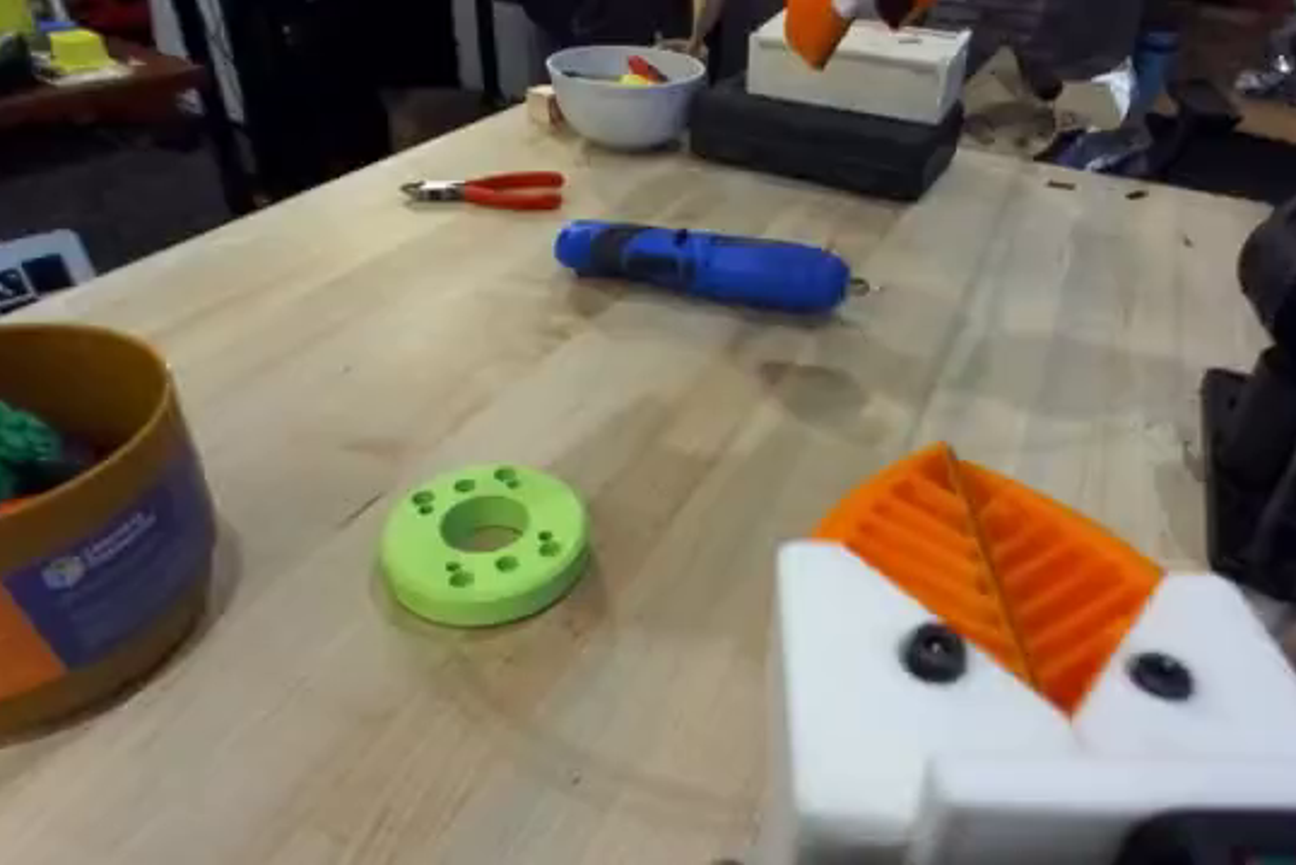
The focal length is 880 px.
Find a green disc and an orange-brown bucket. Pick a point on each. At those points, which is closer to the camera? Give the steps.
Green disc: pixel (485, 543), depth ~ 39.9 cm
Orange-brown bucket: pixel (95, 555), depth ~ 29.0 cm
Depths: 29.0 < 39.9
Closer to the camera: orange-brown bucket
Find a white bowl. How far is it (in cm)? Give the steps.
Position in the image: (625, 116)
Edge pixels: (557, 97), (690, 97)
Size in pixels = 690 - 557 = 133 px
True size ~ 12.4 cm
Distance = focal length * true size / size in pixels = 880 * 12.4 / 133 = 82.0 cm
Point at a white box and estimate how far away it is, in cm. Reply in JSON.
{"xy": [892, 78], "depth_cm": 77.3}
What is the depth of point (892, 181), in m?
0.784
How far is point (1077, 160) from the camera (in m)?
1.564
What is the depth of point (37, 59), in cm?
131.1
